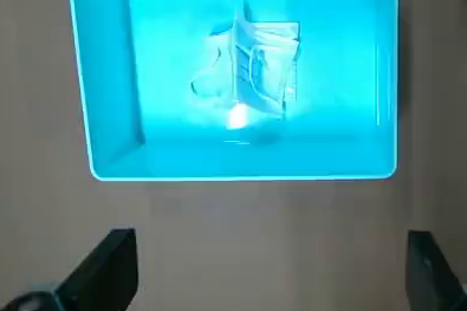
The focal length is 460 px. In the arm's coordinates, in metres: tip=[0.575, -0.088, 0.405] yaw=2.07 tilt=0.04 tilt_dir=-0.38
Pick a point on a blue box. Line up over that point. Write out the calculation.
Blue box: pixel (187, 101)
Spot straight below the gripper: (307, 80)
Gap right in the picture: about -0.149 m
Gap up in the picture: about -0.026 m
Picture right, in the arm's axes = (cos(yaw), sin(yaw)) = (cos(2.07), sin(2.07)) = (-0.479, 0.878)
Picture up, in the arm's axes = (-sin(yaw), cos(yaw)) = (-0.878, -0.479)
Move = gap right * picture right + gap up * picture up = -0.149 * (-0.479, 0.878) + (-0.026) * (-0.878, -0.479) = (0.094, -0.118) m
Target = tip + move = (0.575, -0.088) + (0.094, -0.118) = (0.669, -0.206) m
Length of the move = sqrt(0.094^2 + (-0.118)^2) = 0.151 m
Lined up before moving (within 0.02 m)? 0.151 >= 0.02, so no
